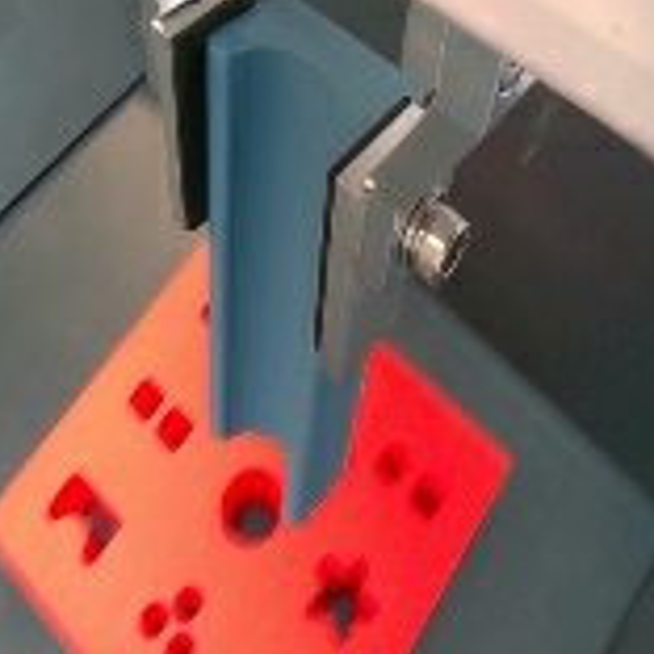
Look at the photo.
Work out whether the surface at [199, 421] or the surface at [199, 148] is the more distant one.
surface at [199, 421]
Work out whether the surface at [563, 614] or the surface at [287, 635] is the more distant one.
surface at [563, 614]
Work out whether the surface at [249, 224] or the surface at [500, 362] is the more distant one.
surface at [500, 362]
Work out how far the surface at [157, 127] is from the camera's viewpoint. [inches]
22.0
